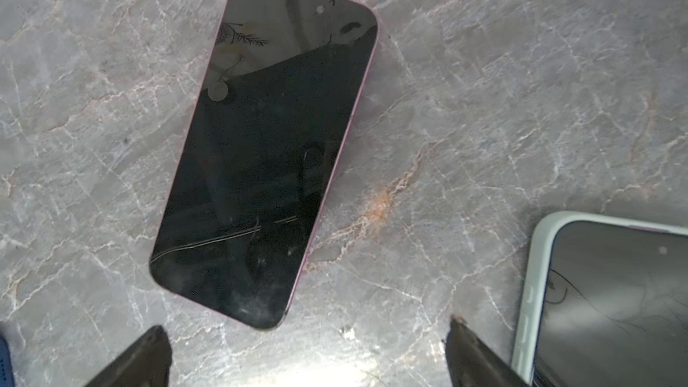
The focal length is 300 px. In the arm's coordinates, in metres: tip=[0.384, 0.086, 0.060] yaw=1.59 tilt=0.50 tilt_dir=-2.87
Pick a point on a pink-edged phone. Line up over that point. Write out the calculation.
Pink-edged phone: pixel (296, 36)
Spot straight below the gripper: (317, 286)
Error right in the picture ≈ -0.008 m
Error up in the picture ≈ 0.108 m
Picture right, in the arm's axes = (cos(yaw), sin(yaw)) = (cos(1.59), sin(1.59)) = (-0.019, 1.000)
Picture up, in the arm's axes = (-sin(yaw), cos(yaw)) = (-1.000, -0.019)
Move = error right × picture right + error up × picture up = -0.008 × (-0.019, 1.000) + 0.108 × (-1.000, -0.019) = (-0.108, -0.010) m
New position = tip + move = (0.384, 0.086) + (-0.108, -0.010) = (0.276, 0.076) m
Distance to move = √((-0.108)² + (-0.010)²) = 0.108 m
Already lined up (within 0.02 m)? 0.108 ≥ 0.02, so no
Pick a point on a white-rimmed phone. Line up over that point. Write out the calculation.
White-rimmed phone: pixel (615, 344)
Spot straight below the gripper: (317, 286)
Error right in the picture ≈ 0.127 m
Error up in the picture ≈ -0.018 m
Picture right, in the arm's axes = (cos(yaw), sin(yaw)) = (cos(1.59), sin(1.59)) = (-0.019, 1.000)
Picture up, in the arm's axes = (-sin(yaw), cos(yaw)) = (-1.000, -0.019)
Move = error right × picture right + error up × picture up = 0.127 × (-0.019, 1.000) + (-0.018) × (-1.000, -0.019) = (0.016, 0.127) m
New position = tip + move = (0.384, 0.086) + (0.016, 0.127) = (0.400, 0.213) m
Distance to move = √(0.016² + 0.127²) = 0.128 m
Already lined up (within 0.02 m)? 0.128 ≥ 0.02, so no
